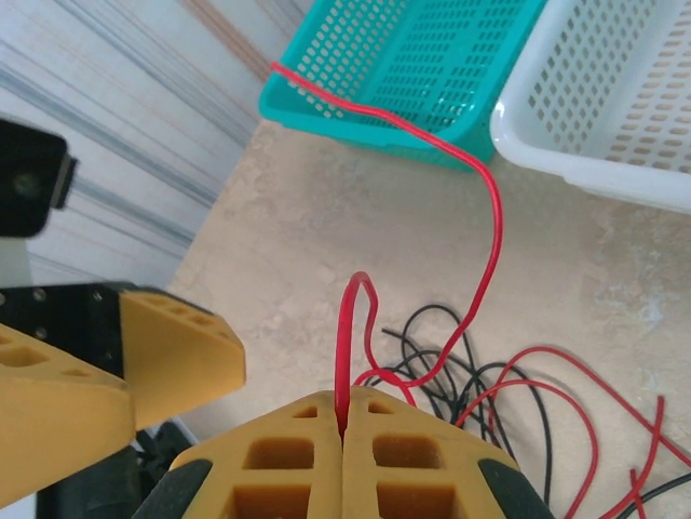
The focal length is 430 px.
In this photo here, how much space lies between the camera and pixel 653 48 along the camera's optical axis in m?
0.334

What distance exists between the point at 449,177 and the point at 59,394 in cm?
37.2

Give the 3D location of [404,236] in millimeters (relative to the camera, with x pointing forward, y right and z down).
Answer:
(416, 60, -20)

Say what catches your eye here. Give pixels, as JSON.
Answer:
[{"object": "red cable", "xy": [498, 216]}]

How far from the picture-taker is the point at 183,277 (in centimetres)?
60.5

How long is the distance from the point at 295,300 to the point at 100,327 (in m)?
0.291

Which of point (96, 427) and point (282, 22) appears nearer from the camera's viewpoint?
point (96, 427)

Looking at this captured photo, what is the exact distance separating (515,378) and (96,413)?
28.8 cm

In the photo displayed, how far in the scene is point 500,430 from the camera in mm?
297

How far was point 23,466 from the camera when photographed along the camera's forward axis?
3.60 inches

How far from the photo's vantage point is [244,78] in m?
0.674

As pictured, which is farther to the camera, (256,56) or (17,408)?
(256,56)

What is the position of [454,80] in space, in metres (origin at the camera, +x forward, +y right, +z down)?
(0.445, 0.117, -0.185)

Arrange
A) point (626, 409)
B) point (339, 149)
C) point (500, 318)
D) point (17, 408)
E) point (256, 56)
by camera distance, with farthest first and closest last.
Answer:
point (256, 56), point (339, 149), point (500, 318), point (626, 409), point (17, 408)

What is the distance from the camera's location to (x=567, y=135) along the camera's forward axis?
0.313 metres

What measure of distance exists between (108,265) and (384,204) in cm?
42.8

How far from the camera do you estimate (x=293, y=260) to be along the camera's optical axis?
0.491 meters

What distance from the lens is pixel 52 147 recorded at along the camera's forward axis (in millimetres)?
160
